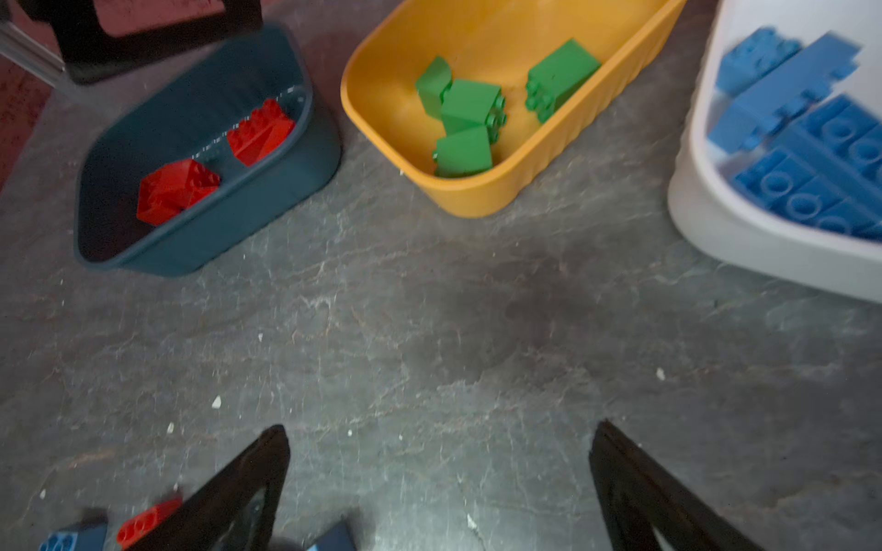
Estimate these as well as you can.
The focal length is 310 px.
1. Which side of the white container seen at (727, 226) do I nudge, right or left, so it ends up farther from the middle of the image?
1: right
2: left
2
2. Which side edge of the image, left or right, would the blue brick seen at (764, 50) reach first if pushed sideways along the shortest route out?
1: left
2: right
2
